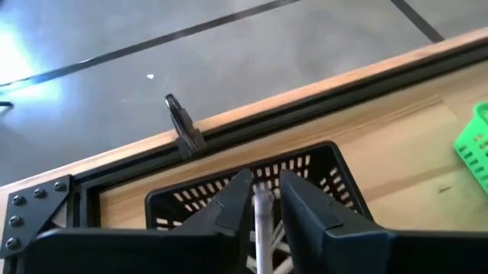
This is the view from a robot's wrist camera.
Input: Give the lateral move that would center the gripper on the black bin at pixel (320, 164). Roughly is fine.
Output: 5 cm right
Input: Camera-to-black bin at pixel (320, 164) range? Roughly is fine.
Output: 20 cm
